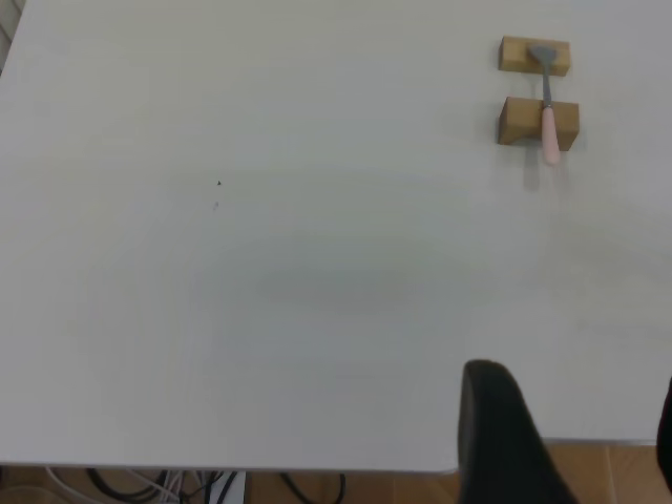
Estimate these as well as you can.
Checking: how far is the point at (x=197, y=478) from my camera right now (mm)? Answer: 1438 millimetres
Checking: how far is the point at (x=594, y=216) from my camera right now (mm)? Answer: 546 millimetres
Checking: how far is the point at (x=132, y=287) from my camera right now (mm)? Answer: 517 millimetres
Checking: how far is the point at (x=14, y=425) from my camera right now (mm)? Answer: 469 millimetres
